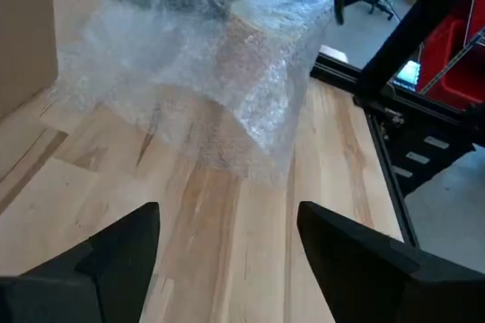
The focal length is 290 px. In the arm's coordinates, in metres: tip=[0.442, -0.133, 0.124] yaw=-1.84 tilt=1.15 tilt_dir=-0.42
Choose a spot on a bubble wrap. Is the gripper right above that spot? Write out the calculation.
Bubble wrap: at (198, 74)
Going straight down, the gripper lands at: (161, 316)
Offset right in the image ~ 0.014 m
Offset up in the image ~ 0.309 m
Image right, in the arm's axes = (cos(yaw), sin(yaw)) = (cos(-1.84), sin(-1.84)) = (-0.266, -0.964)
Image up, in the arm's axes = (-sin(yaw), cos(yaw)) = (0.964, -0.266)
Move = offset right * image right + offset up * image up = 0.014 * (-0.266, -0.964) + 0.309 * (0.964, -0.266) = (0.294, -0.096) m
Goal = tip + move = (0.442, -0.133) + (0.294, -0.096) = (0.736, -0.229) m
Distance to move = sqrt(0.294**2 + (-0.096)**2) = 0.309 m
Lined up (within 0.02 m)? 0.309 >= 0.02, so no
